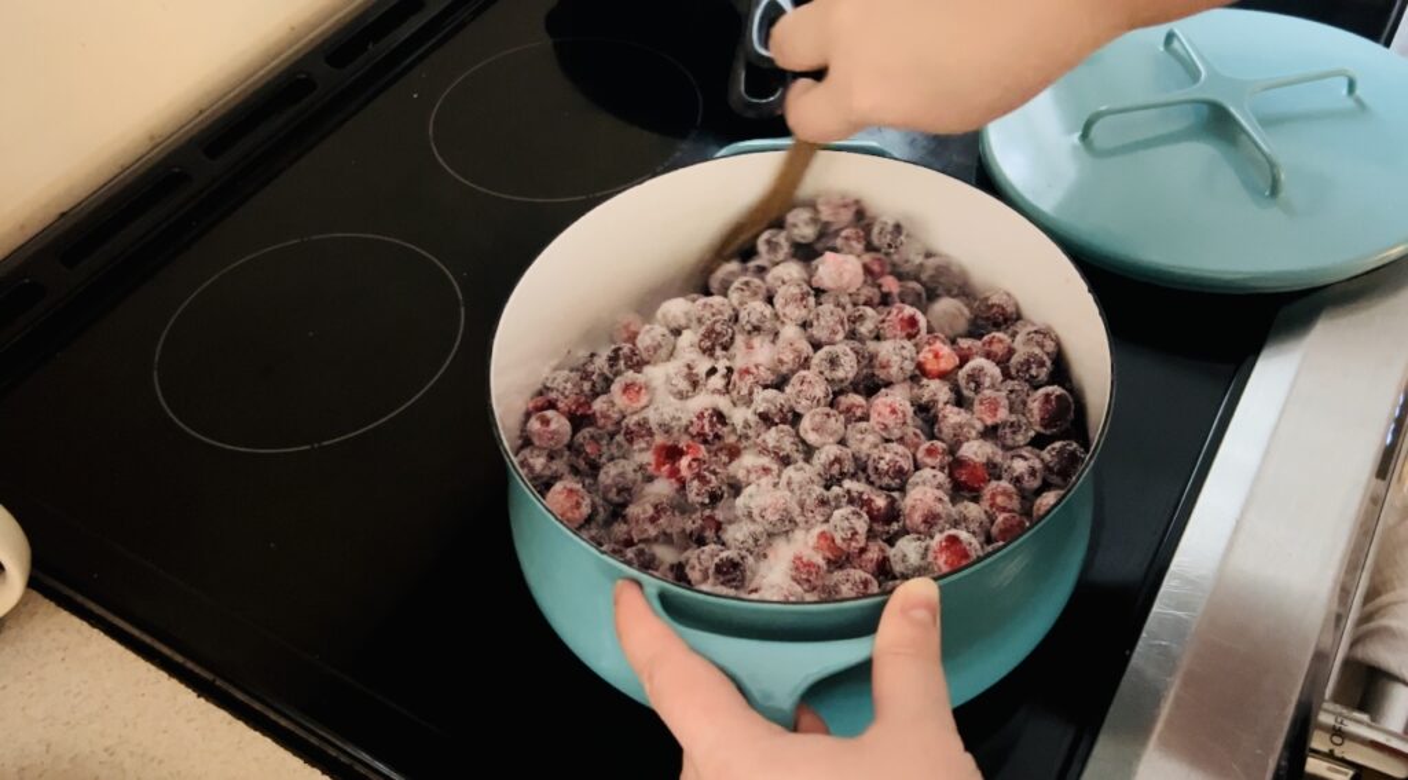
(1) Roughly how long would you say the lid handle at (1223, 99) is?
[A] 3 centimeters [B] 13 centimeters [C] 6 centimeters [D] 1 centimeter
Solution: B
(2) Roughly how long would you say the electric burner ring at (333, 438) is?
[A] 21 centimeters [B] 10 centimeters [C] 15 centimeters
Solution: C
(3) For the white pan interior and the saucepan handle at (766, 662), which is farther from the camera?
[A] the saucepan handle [B] the white pan interior
Solution: B
(4) The white pan interior at (710, 202) from the saucepan handle at (766, 662), distance?
[A] 24 centimeters [B] 15 centimeters
Solution: A
